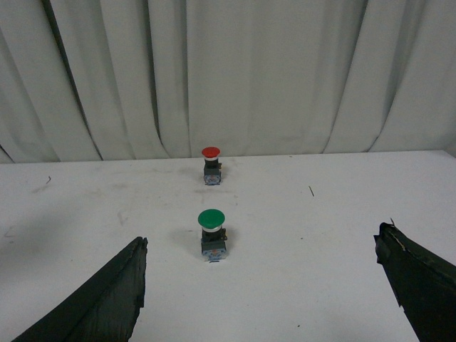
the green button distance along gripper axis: 23 cm
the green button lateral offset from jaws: left 3 cm
